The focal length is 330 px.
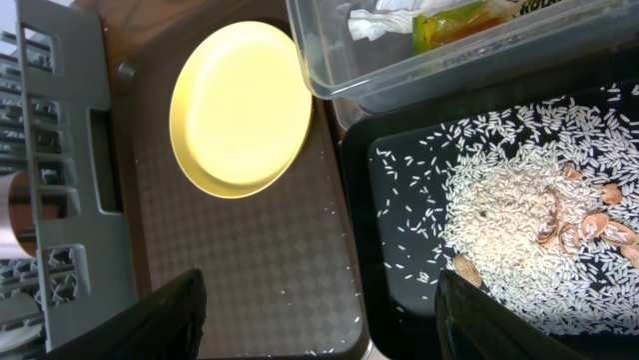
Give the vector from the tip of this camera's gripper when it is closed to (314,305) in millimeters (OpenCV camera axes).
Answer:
(-2, 86, 215)

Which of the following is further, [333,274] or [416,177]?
[333,274]

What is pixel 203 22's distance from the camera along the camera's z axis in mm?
387

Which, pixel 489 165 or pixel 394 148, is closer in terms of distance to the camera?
pixel 489 165

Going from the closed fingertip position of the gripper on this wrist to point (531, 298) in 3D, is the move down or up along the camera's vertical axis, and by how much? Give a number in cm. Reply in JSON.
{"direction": "down", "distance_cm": 5.3}

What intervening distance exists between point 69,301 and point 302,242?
27.6cm

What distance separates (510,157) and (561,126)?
0.038m

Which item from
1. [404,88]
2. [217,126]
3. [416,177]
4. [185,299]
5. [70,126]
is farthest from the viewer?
[70,126]

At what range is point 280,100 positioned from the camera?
1.093 feet

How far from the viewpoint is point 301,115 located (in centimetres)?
31.9

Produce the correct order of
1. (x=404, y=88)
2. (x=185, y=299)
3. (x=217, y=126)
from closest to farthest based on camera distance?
(x=185, y=299) < (x=404, y=88) < (x=217, y=126)

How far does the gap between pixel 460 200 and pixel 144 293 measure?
0.390 metres

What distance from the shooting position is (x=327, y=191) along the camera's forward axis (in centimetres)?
30.9

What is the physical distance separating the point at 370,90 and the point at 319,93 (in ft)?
0.113

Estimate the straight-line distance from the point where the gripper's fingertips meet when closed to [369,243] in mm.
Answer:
193

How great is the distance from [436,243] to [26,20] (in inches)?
21.53

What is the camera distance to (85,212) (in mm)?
398

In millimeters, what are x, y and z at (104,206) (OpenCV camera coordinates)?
(-276, 36, 419)

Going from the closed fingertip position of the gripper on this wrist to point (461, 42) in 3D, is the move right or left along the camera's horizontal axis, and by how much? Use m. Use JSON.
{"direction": "right", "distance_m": 0.078}

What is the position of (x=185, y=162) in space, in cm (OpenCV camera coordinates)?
(-15.0, -1.8, 37.0)

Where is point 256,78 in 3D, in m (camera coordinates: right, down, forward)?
(-0.065, -0.108, 0.349)

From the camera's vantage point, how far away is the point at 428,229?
26.8 centimetres

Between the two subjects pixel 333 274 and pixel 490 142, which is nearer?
pixel 490 142

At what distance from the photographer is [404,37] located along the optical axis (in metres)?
0.270

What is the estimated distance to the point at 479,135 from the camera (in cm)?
25.4

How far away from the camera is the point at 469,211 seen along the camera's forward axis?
254 mm

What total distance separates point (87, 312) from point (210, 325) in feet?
0.475
